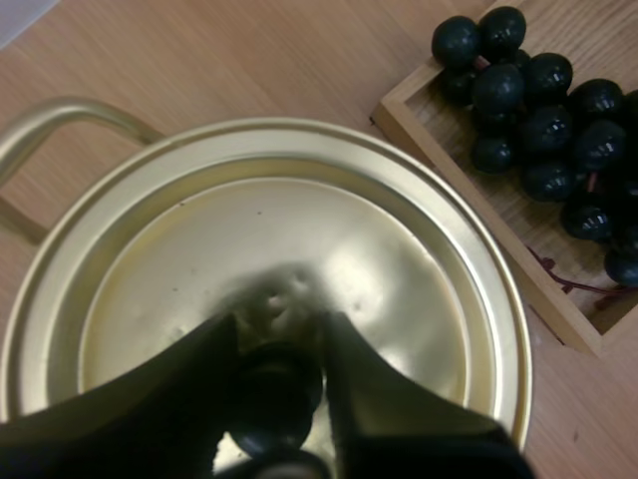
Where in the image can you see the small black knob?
(272, 394)

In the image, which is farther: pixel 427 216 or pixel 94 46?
pixel 94 46

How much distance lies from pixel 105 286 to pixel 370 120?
144 mm

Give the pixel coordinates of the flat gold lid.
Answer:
(299, 249)

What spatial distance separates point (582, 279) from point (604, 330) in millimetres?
27

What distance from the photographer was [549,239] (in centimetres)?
19.8

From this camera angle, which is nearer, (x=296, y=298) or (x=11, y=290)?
(x=296, y=298)

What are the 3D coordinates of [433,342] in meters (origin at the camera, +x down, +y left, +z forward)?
(0.036, -0.036, 0.132)

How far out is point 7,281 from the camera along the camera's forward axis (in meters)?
0.193

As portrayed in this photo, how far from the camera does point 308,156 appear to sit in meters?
0.127

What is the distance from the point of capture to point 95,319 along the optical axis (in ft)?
0.419

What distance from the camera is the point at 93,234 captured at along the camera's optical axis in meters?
0.121

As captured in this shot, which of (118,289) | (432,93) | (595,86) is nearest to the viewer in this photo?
(118,289)

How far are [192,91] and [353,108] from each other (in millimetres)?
83

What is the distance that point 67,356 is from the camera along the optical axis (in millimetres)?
125

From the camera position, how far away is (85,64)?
195 millimetres

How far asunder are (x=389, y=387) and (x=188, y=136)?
0.094 metres

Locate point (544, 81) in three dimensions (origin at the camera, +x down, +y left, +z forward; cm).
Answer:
(-6.6, -9.2, 16.2)

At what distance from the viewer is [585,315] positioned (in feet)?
0.649
